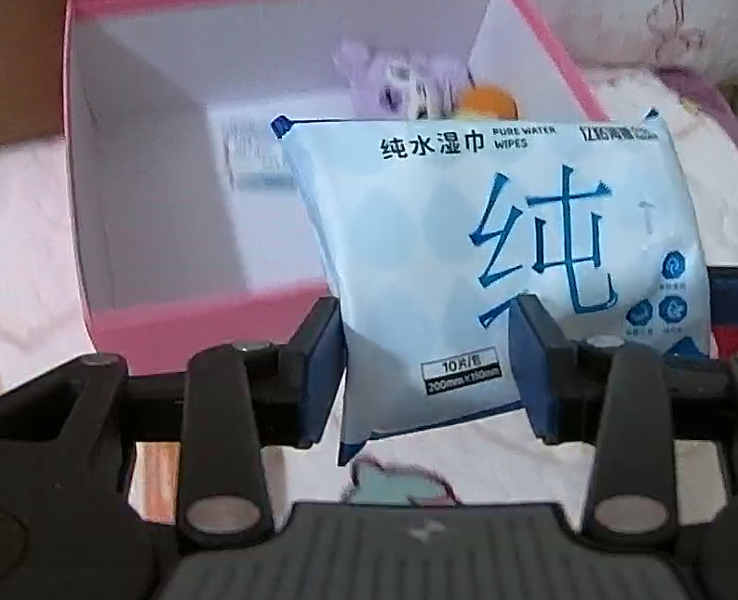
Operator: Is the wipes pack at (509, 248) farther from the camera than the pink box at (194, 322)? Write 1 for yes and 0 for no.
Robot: 0
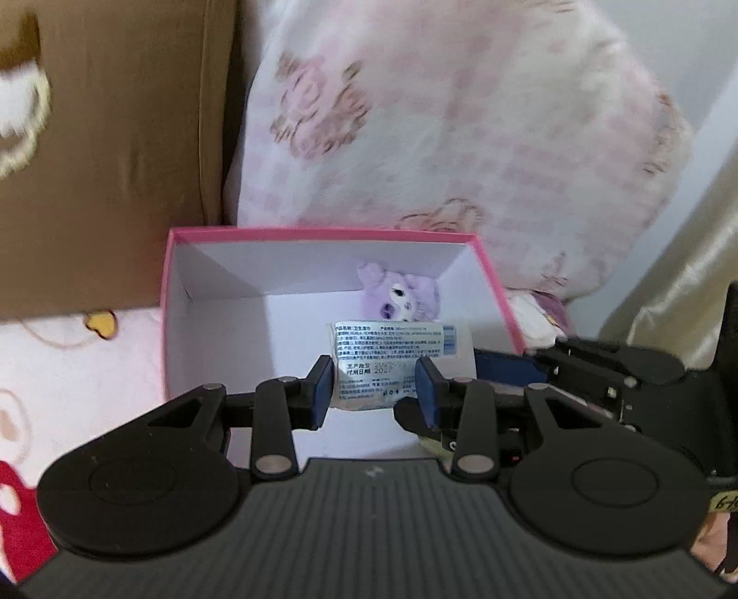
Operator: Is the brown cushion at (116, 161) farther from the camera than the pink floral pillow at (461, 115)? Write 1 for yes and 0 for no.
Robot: 0
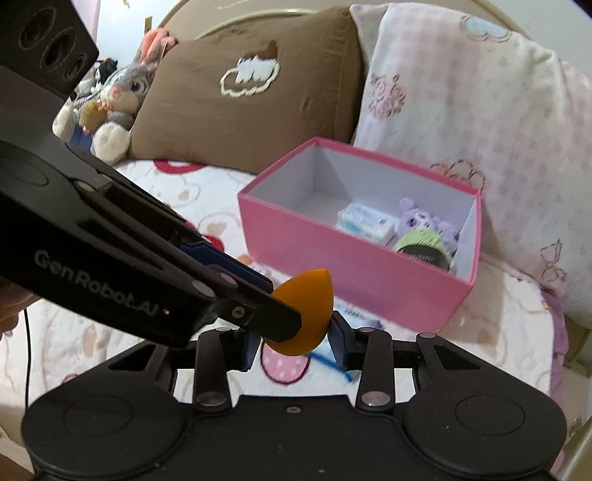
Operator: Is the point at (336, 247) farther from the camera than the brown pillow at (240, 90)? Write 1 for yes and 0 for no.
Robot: 0
